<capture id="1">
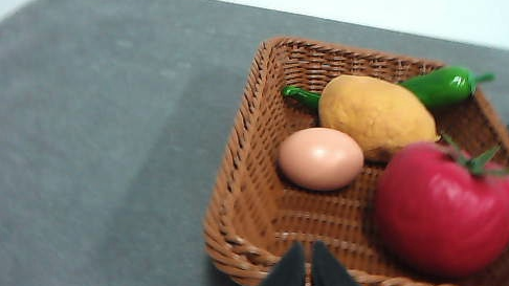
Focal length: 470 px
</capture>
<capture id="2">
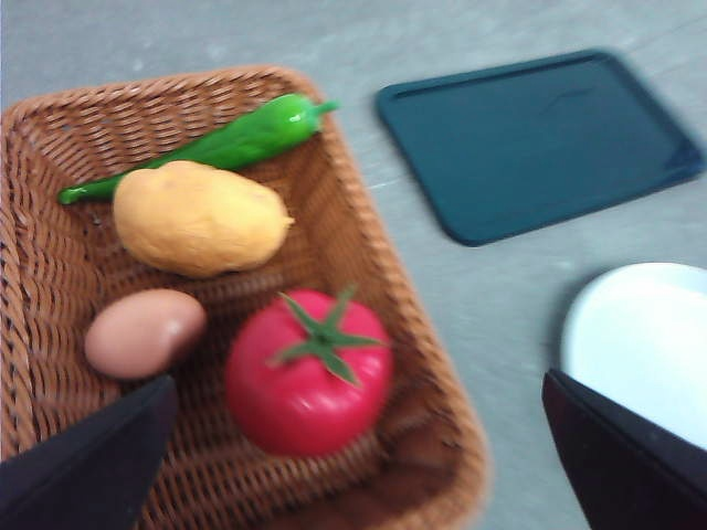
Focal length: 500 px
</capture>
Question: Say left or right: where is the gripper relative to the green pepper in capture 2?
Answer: right

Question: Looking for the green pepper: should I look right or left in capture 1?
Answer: right

